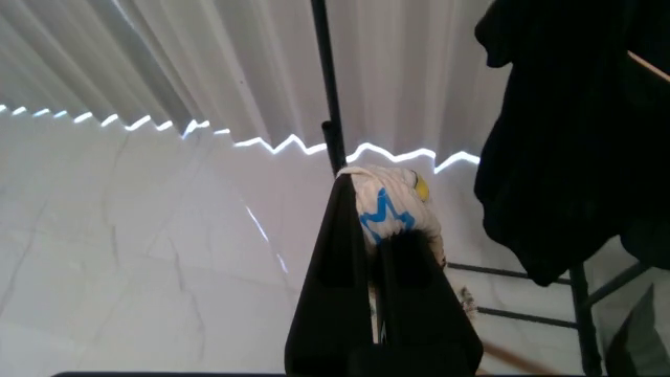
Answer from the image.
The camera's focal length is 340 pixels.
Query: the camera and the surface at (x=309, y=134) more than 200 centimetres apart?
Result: No
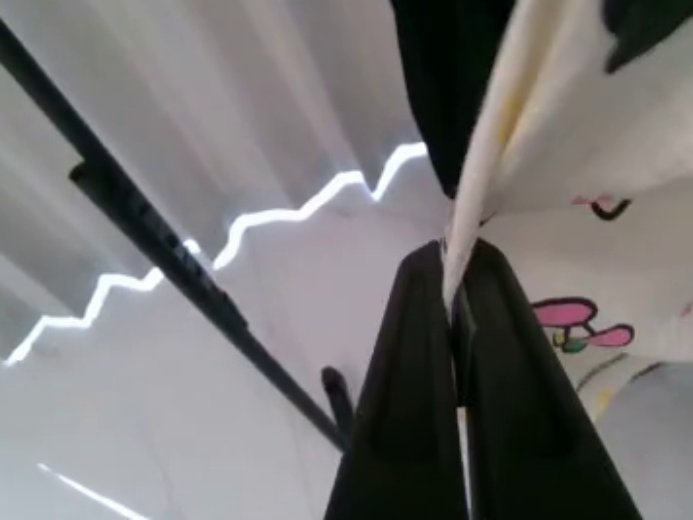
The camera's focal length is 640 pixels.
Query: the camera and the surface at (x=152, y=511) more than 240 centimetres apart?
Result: No
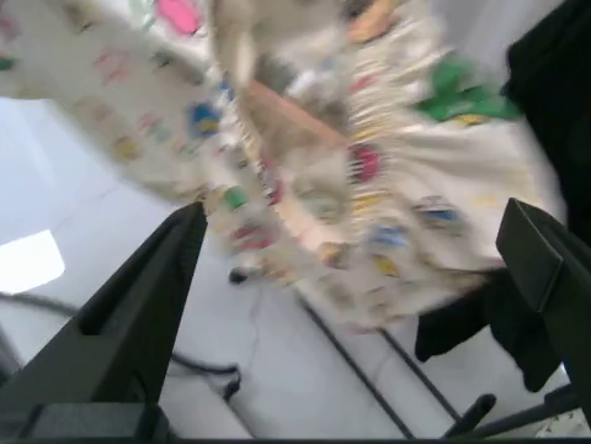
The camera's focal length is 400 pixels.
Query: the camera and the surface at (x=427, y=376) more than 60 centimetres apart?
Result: Yes
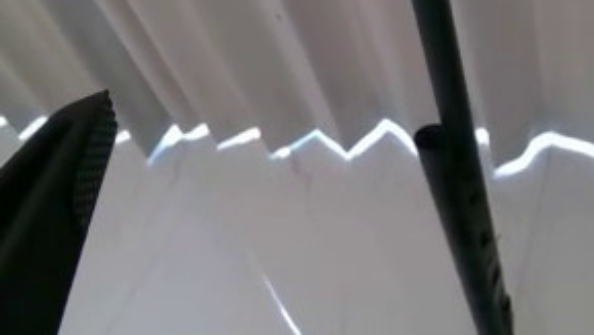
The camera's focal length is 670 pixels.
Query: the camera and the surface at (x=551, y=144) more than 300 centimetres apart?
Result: No
